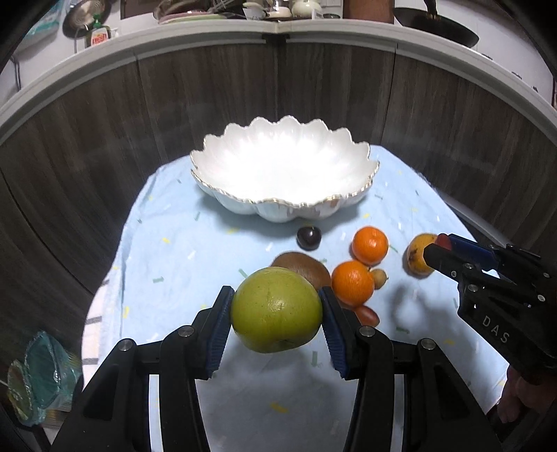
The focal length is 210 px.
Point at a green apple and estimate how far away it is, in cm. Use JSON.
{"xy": [275, 309], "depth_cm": 9.1}
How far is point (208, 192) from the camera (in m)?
0.25
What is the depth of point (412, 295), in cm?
20.4
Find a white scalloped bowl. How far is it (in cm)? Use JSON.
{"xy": [285, 170], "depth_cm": 37.2}
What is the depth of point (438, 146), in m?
0.37
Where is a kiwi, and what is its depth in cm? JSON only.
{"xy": [302, 264], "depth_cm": 18.4}
